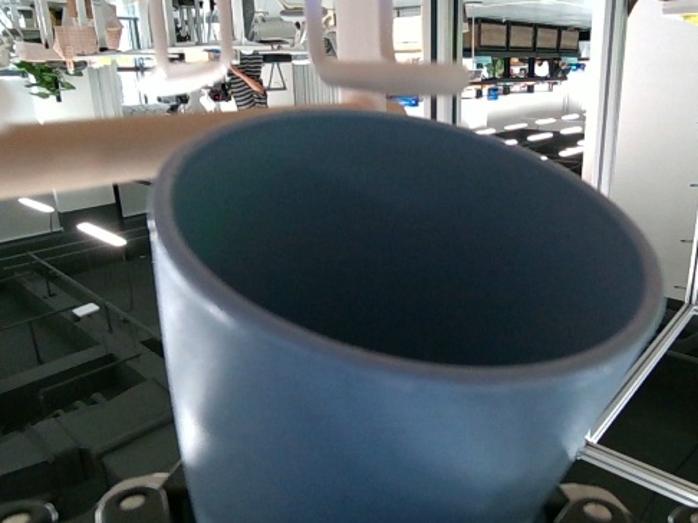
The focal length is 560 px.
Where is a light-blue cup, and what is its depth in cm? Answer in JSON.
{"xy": [405, 309], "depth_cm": 13.7}
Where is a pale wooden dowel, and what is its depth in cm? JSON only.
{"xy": [63, 155], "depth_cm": 10.7}
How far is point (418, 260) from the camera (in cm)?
13.2
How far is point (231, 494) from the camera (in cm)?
8.6
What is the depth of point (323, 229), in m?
0.124
